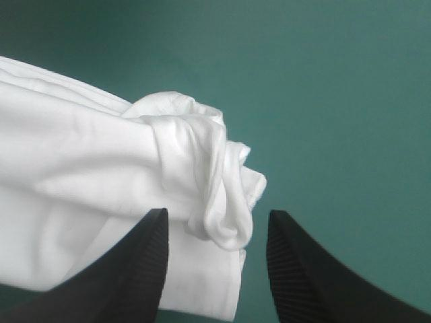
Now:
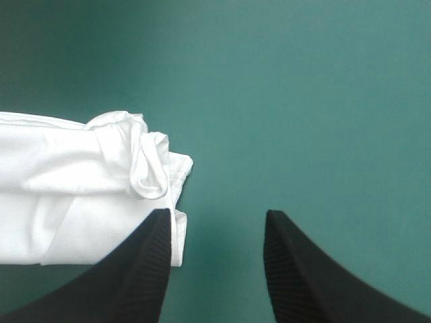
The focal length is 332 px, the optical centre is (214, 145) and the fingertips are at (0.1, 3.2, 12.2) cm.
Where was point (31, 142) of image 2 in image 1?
[55, 125]
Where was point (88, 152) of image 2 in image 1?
[141, 156]
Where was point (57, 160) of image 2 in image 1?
[92, 159]
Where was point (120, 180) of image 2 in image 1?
[178, 204]
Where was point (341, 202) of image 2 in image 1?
out of view
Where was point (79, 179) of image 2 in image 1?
[121, 192]
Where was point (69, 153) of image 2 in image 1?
[112, 156]
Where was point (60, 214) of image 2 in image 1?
[84, 235]
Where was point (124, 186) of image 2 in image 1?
[185, 216]
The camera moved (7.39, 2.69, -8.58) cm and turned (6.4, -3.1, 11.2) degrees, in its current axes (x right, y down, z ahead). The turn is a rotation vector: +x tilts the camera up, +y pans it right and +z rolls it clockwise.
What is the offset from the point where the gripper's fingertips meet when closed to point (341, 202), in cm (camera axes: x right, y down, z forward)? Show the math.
Same point in image 1: out of view, so can't triangulate
Depth by eye ≈ 31.8 cm
Right of the camera ≈ 12.0 cm
Down from the camera ≈ 5.4 cm
Offset = (right, down, depth) - fingertips = (12.0, 5.4, 31.8) - (0.1, 3.2, 12.2) = (11.9, 2.2, 19.6) cm
Is that point where the fingertips would close? no
